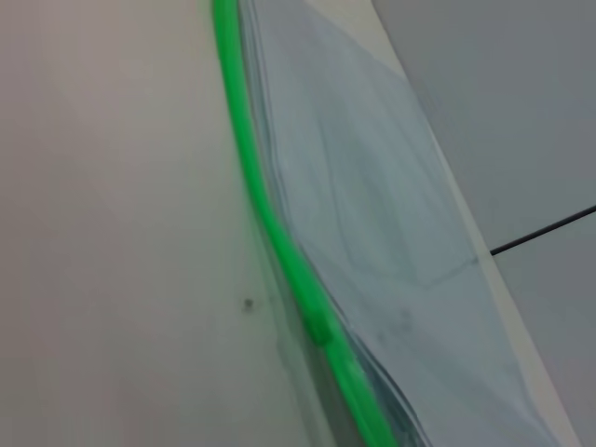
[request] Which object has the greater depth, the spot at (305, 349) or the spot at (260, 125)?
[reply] spot at (260, 125)
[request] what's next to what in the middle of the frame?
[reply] clear plastic sheet next to a green strip
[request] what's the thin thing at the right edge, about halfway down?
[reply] a dark line or seam
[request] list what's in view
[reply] green strip, clear plastic sheet, pale surface, grey area with a dark line
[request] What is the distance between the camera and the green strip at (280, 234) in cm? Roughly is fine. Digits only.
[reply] 23
